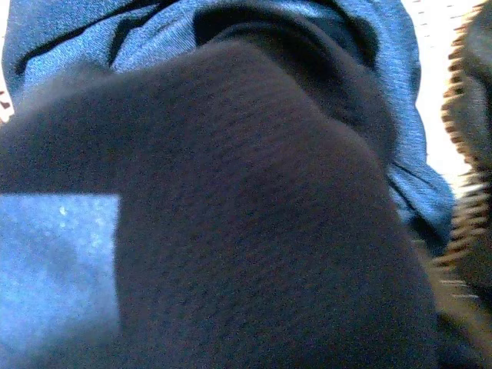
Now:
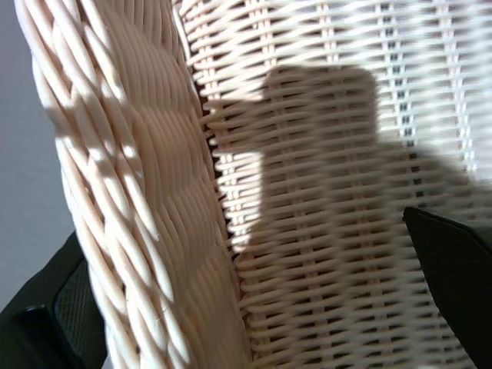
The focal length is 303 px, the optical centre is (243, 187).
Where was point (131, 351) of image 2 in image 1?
out of view
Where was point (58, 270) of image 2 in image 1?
on the gripper
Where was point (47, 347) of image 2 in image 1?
out of view
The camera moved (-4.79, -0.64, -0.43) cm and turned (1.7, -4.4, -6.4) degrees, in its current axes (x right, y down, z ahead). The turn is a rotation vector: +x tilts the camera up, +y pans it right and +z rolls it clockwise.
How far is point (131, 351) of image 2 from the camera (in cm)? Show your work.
Same point in image 1: out of view, so can't triangulate
Depth ≈ 6.6 cm
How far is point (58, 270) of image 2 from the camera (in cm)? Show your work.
Same point in image 1: it moves with the camera, so can't triangulate
Depth ≈ 7.1 cm
